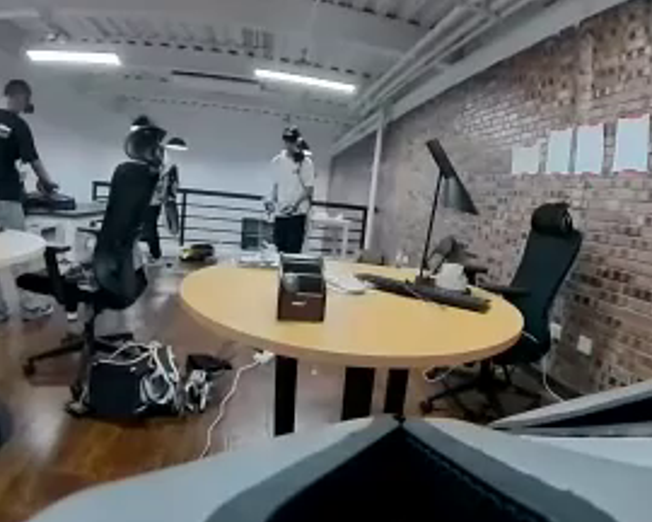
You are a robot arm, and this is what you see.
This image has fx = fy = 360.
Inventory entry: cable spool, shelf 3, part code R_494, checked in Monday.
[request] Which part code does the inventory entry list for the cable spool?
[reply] R_494
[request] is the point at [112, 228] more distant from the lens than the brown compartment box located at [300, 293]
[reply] yes
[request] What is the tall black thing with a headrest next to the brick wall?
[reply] An office chair
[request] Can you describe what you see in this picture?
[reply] An office-like room with a round wooden table in the middle, black office chairs, a brick wall on the right and a few people standing in the background.
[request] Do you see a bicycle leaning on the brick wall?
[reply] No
